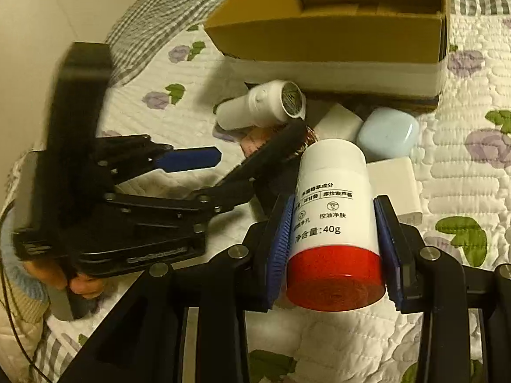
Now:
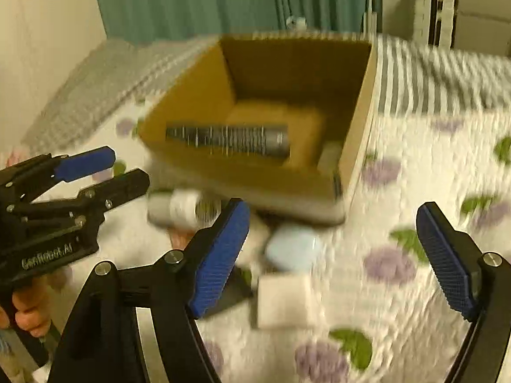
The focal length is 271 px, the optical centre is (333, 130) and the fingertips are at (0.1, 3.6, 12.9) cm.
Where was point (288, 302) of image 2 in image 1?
[393, 189]
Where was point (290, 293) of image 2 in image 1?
[394, 179]
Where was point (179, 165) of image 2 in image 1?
[252, 59]
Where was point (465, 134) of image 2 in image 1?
out of view
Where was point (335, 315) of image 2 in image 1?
[441, 204]
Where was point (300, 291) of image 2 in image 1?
[403, 175]
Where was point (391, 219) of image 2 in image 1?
[485, 102]
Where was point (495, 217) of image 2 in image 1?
out of view
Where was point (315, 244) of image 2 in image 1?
[412, 126]
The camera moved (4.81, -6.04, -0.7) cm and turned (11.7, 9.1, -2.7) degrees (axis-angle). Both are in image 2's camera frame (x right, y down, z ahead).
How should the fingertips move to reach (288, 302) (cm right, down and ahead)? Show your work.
In image 1: (393, 189)
Lens distortion: too large to triangulate
Estimated depth ≈ 19.0 cm
Right of the camera ≈ -3.7 cm
Down from the camera ≈ 14.3 cm
From the fingertips = (right, down, depth) - fingertips = (-3.7, 14.3, 19.0) - (0.1, 3.6, 12.9) = (-3.8, 10.7, 6.1) cm
Between the fingers? no
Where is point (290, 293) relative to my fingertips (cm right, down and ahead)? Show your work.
In image 1: (394, 179)
Lens distortion: too large to triangulate
Estimated depth ≈ 19.7 cm
Right of the camera ≈ -3.6 cm
Down from the camera ≈ 13.8 cm
From the fingertips = (right, down, depth) - fingertips = (-3.6, 13.8, 19.7) - (0.1, 3.6, 12.9) = (-3.7, 10.2, 6.8) cm
Between the fingers? no
